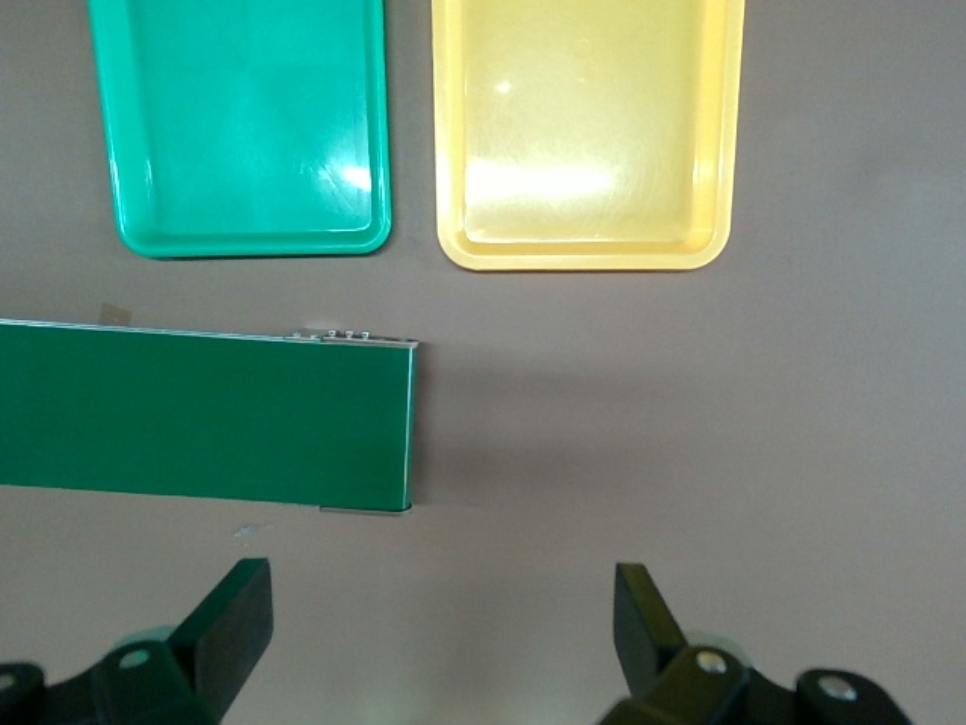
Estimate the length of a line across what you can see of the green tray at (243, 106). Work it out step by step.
Real span ≈ 24.9 cm
Opposite edges: (104, 129), (385, 123)
Span in the image = √((385 - 104)² + (129 - 123)²) = 281 px
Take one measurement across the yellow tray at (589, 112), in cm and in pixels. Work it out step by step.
Real span ≈ 26.3 cm
Opposite edges: (436, 135), (734, 135)
Span in the image = 734 - 436 = 298 px
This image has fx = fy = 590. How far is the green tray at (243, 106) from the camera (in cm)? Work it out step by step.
Depth = focal length · real span / span in the image = 590 · 24.9 / 281 = 52.3 cm
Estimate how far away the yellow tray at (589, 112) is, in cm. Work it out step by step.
Depth = focal length · real span / span in the image = 590 · 26.3 / 298 = 52.1 cm
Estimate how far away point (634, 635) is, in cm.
12.7
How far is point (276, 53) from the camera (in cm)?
52.3
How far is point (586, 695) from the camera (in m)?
0.64
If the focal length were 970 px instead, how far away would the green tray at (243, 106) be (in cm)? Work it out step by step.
Depth = focal length · real span / span in the image = 970 · 24.9 / 281 = 86.0 cm
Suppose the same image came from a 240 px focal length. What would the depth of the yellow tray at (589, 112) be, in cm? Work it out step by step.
Depth = focal length · real span / span in the image = 240 · 26.3 / 298 = 21.2 cm
